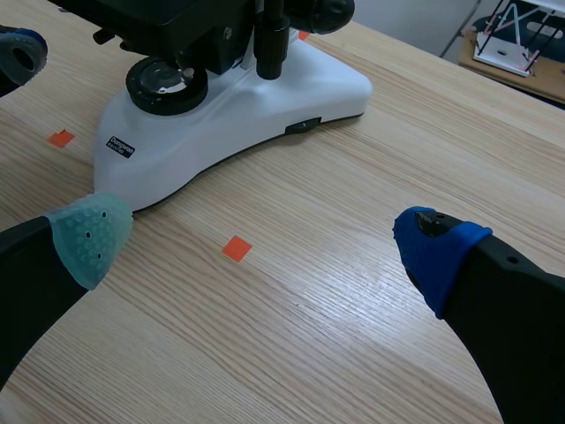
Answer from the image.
> Could you tell me how far apart the surface at (392, 208) and the surface at (163, 69) really are?
[1] 0.50 m
[2] 1.03 m
[3] 0.24 m
3
> How far back from the lens is the surface at (121, 193)?
[1] 0.13 m
[2] 0.28 m
[3] 0.59 m
2
> The surface at (539, 328) vs the surface at (407, 85): is the first one nearer the camera?
[1] Yes
[2] No
1
> Which is the closer of the two, the surface at (262, 229) or the surface at (548, 86)?
[1] the surface at (262, 229)
[2] the surface at (548, 86)
1
> Quick one: the surface at (163, 69) or the surface at (392, 208), which is farther out from the camera?
[1] the surface at (163, 69)
[2] the surface at (392, 208)
2
